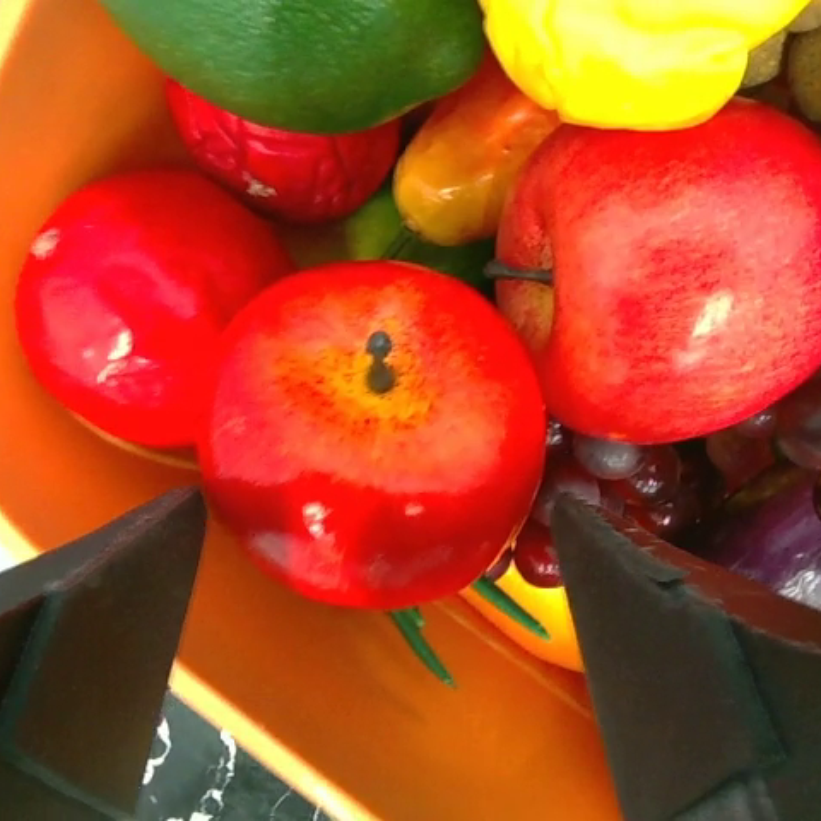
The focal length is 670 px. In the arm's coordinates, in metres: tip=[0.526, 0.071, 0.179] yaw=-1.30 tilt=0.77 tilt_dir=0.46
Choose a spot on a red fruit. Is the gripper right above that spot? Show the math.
Red fruit: at (142, 264)
Where the gripper would land: (378, 503)
Gap right in the picture ≈ -0.061 m
Gap up in the picture ≈ 0.054 m
Picture right, in the arm's axes = (cos(yaw), sin(yaw)) = (cos(-1.30), sin(-1.30)) = (0.267, -0.964)
Picture up, in the arm's axes = (-sin(yaw), cos(yaw)) = (0.964, 0.267)
Move = gap right × picture right + gap up × picture up = -0.061 × (0.267, -0.964) + 0.054 × (0.964, 0.267) = (0.036, 0.073) m
Target = tip + move = (0.526, 0.071) + (0.036, 0.073) = (0.562, 0.144) m
Length of the move = √(0.036² + 0.073²) = 0.081 m
Lined up (within 0.02 m)? 0.081 ≥ 0.02, so no
